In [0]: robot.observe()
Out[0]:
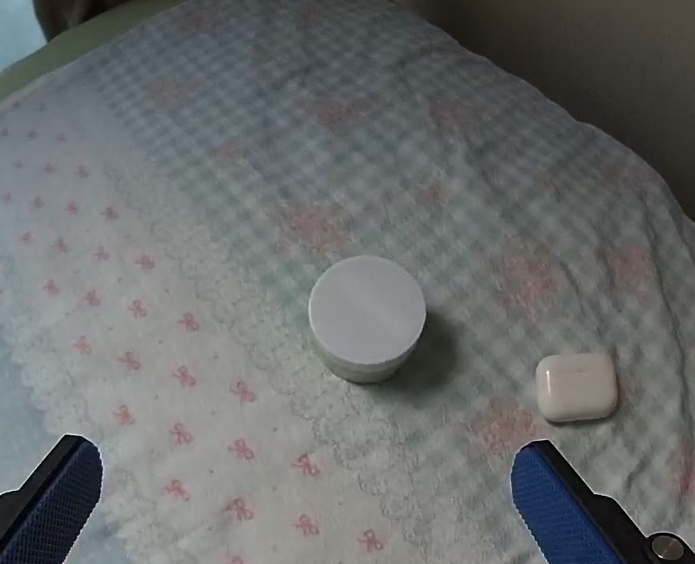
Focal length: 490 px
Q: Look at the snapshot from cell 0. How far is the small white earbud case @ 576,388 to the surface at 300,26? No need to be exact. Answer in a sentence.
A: A straight line from the small white earbud case @ 576,388 to the surface at 300,26 would be 43 cm long.
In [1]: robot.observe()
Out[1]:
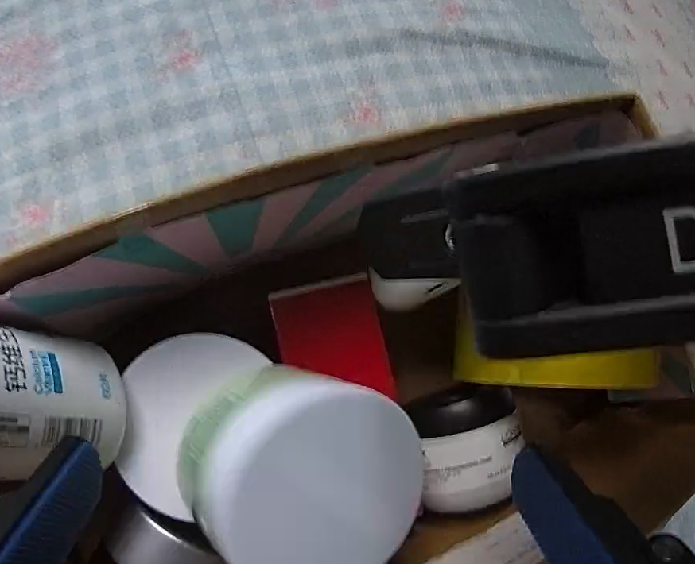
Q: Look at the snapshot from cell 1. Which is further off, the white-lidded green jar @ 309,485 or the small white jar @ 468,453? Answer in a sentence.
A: Between the small white jar @ 468,453 and the white-lidded green jar @ 309,485, the one that lies farther from the camera is the small white jar.
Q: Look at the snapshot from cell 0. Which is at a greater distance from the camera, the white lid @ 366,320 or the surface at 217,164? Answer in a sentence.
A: Comparing the surface at 217,164 and the white lid @ 366,320, the more distant object is the surface at 217,164.
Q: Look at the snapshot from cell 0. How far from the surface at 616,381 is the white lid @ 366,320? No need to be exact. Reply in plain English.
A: Straight-line distance, the white lid @ 366,320 to the surface at 616,381: 18 cm.
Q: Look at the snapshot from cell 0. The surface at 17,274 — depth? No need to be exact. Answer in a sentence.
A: Judging by eye, the surface at 17,274 is 33 cm from the camera.
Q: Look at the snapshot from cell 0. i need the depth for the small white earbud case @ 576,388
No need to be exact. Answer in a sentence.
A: From the lens, the small white earbud case @ 576,388 is about 29 cm away.
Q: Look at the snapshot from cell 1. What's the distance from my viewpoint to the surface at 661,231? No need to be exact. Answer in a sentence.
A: Measured from the camera, the surface at 661,231 is 5 cm away.
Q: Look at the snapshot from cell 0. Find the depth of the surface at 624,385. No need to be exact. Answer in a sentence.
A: In camera coordinates, the surface at 624,385 has a depth of 30 cm.
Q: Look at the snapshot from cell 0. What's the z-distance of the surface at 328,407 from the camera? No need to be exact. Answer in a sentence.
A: The surface at 328,407 appears at a camera distance of 30 cm.
